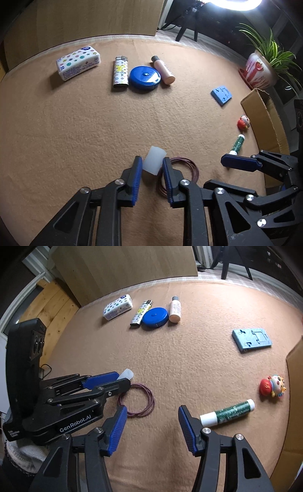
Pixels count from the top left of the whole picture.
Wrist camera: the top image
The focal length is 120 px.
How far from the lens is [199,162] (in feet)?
0.483

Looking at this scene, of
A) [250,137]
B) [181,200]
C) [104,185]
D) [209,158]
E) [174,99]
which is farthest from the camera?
[250,137]

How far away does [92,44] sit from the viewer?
0.666 ft

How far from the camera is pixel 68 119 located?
0.413 ft

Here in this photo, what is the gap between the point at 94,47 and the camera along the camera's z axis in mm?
199

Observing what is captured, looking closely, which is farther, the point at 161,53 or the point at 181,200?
the point at 161,53

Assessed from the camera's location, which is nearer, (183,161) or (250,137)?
(183,161)

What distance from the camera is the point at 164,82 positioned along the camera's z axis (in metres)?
0.192

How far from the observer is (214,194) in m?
0.063

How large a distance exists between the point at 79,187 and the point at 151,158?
91 mm

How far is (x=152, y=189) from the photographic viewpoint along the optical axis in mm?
120

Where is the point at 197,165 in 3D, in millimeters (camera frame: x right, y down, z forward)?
(61, 49, 145)

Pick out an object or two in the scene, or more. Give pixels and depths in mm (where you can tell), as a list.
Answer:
- white block (154,163): 125 mm
- cardboard box (265,121)
- tan cloth (94,132): 129 mm

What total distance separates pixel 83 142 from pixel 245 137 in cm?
29.6

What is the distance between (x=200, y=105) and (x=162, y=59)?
0.433ft

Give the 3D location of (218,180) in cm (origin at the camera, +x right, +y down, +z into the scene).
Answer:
(9.8, 7.7, 14.2)

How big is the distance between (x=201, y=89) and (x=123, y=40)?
23.3 cm

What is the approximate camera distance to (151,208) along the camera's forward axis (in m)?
0.110
